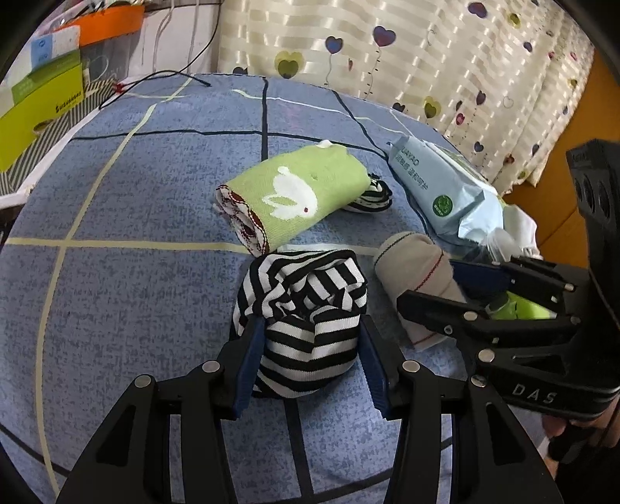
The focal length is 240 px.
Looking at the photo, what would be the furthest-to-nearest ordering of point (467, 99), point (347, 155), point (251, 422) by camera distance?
point (467, 99) → point (347, 155) → point (251, 422)

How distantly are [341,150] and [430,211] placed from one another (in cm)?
12.2

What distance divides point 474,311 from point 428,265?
0.046 m

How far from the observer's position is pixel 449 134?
667 mm

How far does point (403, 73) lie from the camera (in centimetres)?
47.0

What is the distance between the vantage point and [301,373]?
0.098 meters

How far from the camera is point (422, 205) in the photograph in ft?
0.785

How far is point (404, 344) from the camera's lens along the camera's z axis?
5.71 inches

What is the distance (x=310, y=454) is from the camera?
0.302 ft

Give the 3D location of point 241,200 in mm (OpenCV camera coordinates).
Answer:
(-39, -35, 134)

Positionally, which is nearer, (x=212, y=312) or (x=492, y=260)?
(x=212, y=312)

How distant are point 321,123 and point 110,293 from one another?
32.6 centimetres

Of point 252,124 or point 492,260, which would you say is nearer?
point 492,260

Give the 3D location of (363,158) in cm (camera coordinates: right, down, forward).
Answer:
(6.8, -12.4, 26.9)

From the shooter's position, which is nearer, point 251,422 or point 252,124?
point 251,422

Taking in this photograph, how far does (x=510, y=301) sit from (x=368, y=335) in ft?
0.548

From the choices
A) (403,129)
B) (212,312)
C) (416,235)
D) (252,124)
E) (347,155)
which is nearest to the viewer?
(212,312)

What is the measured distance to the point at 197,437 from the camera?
44mm

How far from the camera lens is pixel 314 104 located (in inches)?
14.10

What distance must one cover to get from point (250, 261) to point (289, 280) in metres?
0.041

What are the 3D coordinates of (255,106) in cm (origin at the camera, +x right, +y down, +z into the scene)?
(-7.7, -22.5, 29.0)

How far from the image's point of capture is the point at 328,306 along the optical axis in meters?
0.114

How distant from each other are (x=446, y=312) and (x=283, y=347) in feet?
0.275
